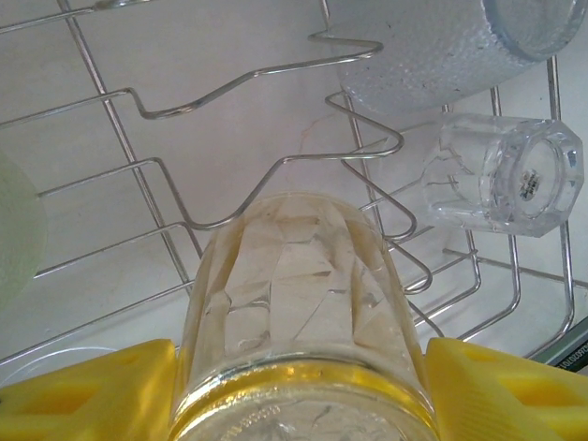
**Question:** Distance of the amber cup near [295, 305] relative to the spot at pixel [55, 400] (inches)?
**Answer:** 2.0

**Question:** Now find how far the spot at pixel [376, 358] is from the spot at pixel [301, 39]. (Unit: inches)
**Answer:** 6.9

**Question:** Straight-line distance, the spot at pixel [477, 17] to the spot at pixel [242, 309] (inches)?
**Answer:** 4.6

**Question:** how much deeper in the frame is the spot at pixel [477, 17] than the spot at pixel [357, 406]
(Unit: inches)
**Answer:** 1.8

